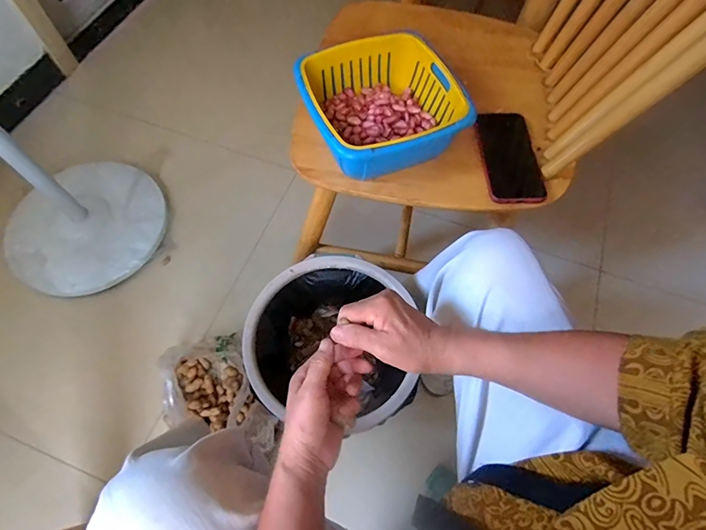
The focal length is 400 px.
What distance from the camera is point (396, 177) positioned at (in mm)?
564

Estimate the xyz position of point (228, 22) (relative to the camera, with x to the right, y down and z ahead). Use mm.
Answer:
(-624, -1220, 2021)

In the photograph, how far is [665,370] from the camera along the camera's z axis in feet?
1.026

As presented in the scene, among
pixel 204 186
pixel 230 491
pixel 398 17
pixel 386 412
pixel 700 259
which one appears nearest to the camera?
pixel 230 491

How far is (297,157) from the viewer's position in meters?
0.573

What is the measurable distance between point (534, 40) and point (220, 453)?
76.5cm

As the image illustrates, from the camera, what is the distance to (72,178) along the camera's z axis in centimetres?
101.8

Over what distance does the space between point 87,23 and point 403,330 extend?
1.819m

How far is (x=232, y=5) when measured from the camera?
1994mm

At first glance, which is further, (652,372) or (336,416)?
(336,416)

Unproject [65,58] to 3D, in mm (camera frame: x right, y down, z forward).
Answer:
(-865, -623, 1210)

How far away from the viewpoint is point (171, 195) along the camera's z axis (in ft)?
3.351

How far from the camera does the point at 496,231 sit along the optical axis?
1.503ft

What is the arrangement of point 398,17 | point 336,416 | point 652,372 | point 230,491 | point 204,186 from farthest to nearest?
point 204,186, point 398,17, point 336,416, point 230,491, point 652,372

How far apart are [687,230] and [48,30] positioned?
1.949 m

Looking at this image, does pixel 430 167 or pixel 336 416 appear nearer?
pixel 336 416

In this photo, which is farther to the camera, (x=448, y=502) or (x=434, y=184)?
(x=434, y=184)

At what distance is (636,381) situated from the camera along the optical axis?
322 millimetres

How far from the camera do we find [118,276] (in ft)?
2.981

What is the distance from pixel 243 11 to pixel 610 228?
194.0 cm

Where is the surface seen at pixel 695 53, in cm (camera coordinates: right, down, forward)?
(30.9, -19.1, 36.2)

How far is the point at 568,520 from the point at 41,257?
1.073 metres

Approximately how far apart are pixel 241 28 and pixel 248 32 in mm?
37
